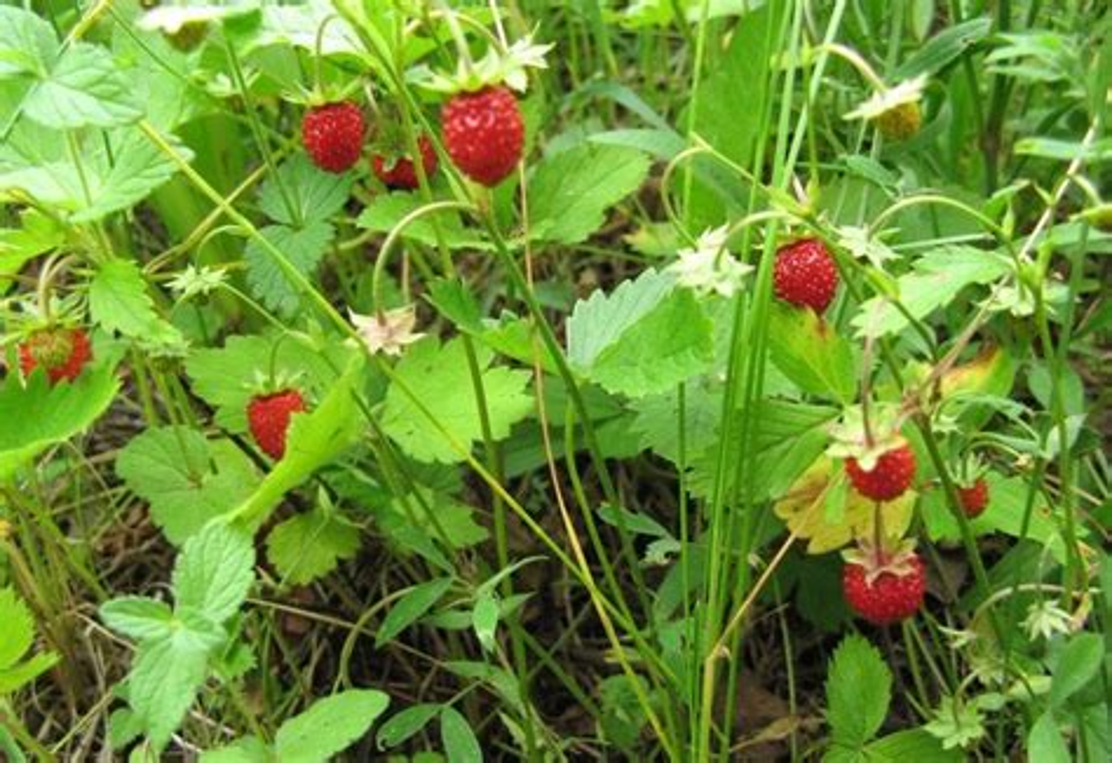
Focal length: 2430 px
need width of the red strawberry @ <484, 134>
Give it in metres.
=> about 0.011 metres
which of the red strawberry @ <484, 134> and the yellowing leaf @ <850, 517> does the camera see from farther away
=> the yellowing leaf
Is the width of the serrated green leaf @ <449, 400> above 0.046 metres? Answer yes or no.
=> no
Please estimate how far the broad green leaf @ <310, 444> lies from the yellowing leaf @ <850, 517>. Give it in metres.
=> about 0.092 metres
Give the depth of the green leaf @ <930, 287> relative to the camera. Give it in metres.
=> about 0.369 metres
